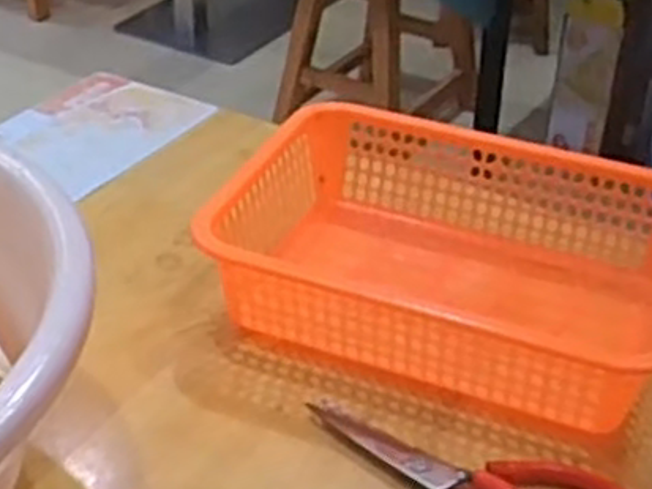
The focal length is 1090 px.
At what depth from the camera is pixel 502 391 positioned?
0.599 meters

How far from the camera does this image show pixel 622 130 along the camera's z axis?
2.772m

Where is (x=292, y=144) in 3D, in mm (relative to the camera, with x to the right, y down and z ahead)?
(-23, -68, 739)

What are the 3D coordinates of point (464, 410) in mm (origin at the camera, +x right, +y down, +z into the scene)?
(78, 94, 613)

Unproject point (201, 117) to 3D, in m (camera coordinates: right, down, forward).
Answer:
(-0.102, -0.104, 0.887)

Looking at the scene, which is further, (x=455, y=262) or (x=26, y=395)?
(x=455, y=262)

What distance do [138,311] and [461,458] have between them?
222 mm

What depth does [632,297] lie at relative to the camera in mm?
711

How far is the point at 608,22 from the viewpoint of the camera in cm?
244.5

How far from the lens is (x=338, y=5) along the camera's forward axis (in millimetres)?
2717

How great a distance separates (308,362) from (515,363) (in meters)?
0.126

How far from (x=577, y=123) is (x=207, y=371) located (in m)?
2.139

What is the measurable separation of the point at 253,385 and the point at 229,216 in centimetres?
10.9

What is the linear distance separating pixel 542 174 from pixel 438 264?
3.58 inches

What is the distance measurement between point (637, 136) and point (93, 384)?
7.503ft

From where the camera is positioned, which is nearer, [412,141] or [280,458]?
[280,458]

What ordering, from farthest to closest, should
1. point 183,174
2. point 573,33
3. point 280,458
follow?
point 573,33, point 183,174, point 280,458

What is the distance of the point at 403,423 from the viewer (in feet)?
1.968

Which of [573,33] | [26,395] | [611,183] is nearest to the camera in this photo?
[26,395]

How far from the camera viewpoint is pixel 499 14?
2.399m

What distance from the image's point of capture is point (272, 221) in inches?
29.04

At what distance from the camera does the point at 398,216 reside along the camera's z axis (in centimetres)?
77.3

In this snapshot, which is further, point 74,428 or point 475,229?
point 475,229
